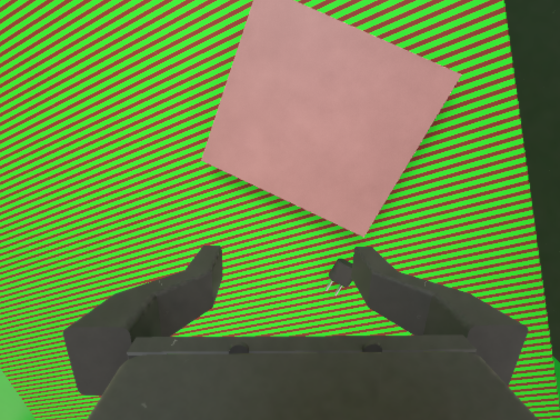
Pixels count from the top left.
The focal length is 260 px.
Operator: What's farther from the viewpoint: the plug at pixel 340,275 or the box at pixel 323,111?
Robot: the plug
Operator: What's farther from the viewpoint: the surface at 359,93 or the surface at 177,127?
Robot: the surface at 177,127
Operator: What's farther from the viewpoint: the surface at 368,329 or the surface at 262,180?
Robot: the surface at 368,329
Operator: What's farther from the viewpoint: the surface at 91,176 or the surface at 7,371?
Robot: the surface at 7,371
